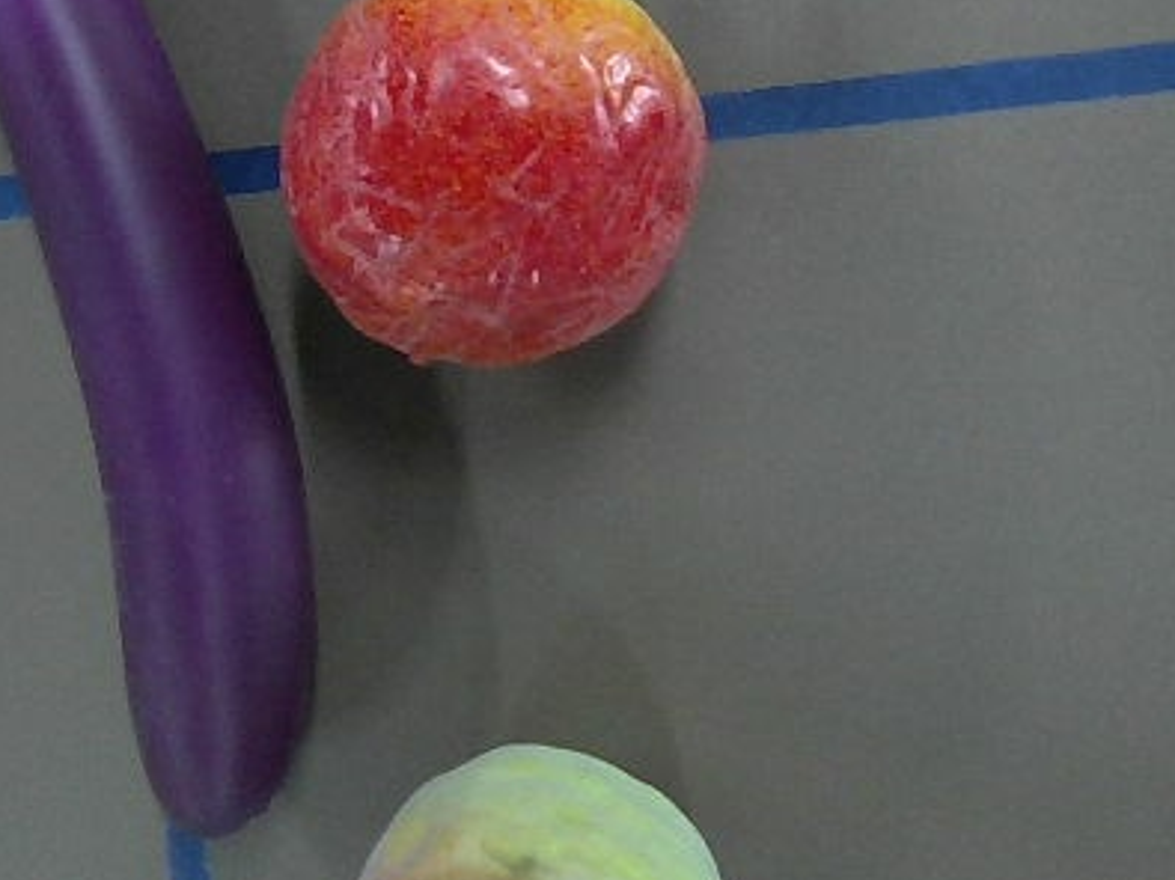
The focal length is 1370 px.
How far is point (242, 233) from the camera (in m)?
0.310
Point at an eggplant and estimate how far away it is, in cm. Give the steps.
Pixel: (188, 408)
Endpoints: (43, 250), (224, 201)
Apparent span = sqrt((224 - 43)^2 + (250 - 201)^2) = 188 px
Real span: about 4.0 cm
Distance = focal length * real span / apparent span = 1370 * 4.0 / 188 = 29.1 cm
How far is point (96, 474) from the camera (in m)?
0.316
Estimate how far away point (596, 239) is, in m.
0.230
